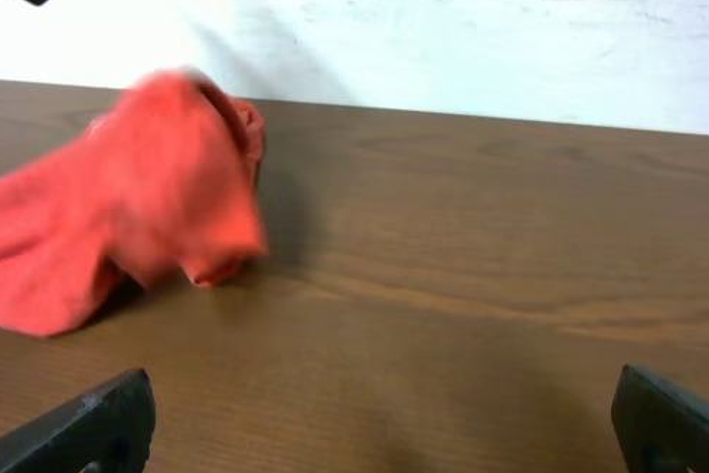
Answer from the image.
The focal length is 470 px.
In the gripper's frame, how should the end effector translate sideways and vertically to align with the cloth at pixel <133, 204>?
You'd move 0.156 metres left and 0.032 metres down.
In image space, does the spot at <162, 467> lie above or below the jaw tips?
In the image, the spot at <162, 467> is below the jaw tips.
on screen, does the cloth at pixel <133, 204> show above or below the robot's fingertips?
In the image, the cloth at pixel <133, 204> is above the robot's fingertips.
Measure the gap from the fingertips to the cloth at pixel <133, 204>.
I estimate 0.257 metres.
